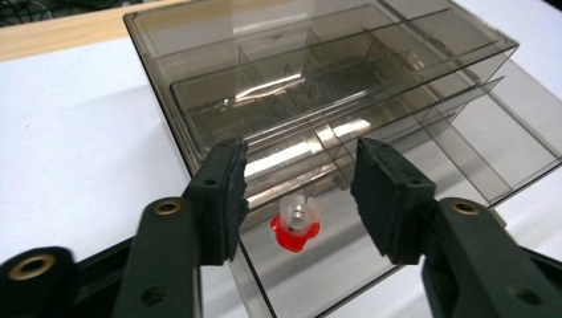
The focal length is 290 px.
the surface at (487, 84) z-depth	19.8 cm
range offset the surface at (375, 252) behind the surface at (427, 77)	4.7 cm
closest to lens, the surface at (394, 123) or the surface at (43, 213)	The surface at (394, 123)
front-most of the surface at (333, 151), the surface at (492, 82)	The surface at (333, 151)
